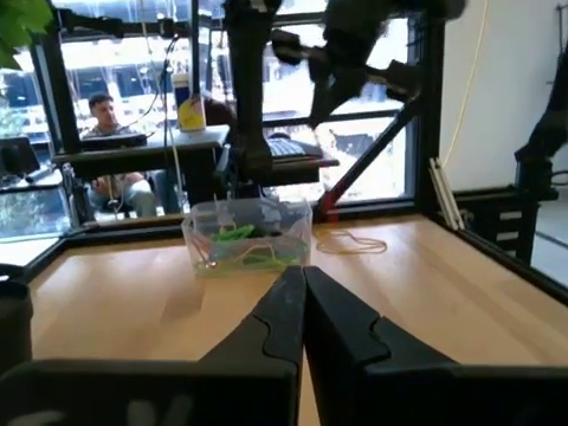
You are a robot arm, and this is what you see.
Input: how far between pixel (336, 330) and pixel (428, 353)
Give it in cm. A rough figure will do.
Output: 2 centimetres
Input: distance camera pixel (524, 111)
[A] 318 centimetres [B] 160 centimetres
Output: [A]
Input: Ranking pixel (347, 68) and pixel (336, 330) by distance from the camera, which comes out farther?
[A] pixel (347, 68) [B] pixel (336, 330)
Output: [A]
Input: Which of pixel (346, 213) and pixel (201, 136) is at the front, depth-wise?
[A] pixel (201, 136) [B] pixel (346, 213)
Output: [B]
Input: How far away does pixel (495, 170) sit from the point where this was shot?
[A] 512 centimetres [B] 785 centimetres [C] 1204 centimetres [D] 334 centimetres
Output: [D]
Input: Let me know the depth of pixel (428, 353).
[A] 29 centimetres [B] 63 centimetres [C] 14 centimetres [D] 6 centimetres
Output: [D]
